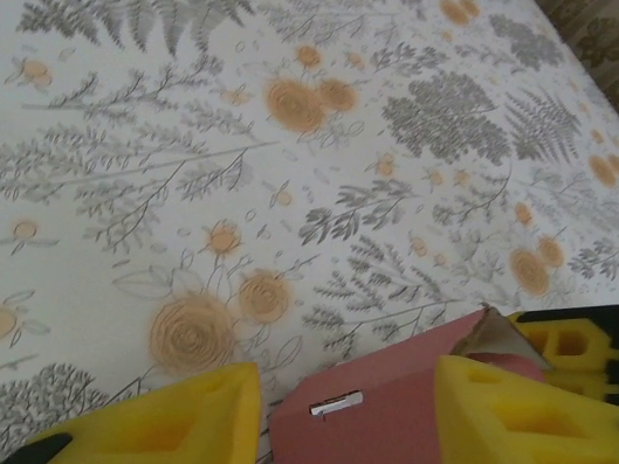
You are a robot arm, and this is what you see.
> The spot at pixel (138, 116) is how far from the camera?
Somewhere near 261 millimetres.
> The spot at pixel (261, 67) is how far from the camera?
Somewhere near 320 millimetres.
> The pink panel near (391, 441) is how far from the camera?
Somewhere near 147 millimetres.
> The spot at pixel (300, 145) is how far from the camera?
Somewhere near 303 millimetres.
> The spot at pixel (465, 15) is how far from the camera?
Somewhere near 492 millimetres.
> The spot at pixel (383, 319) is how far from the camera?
Somewhere near 272 millimetres.
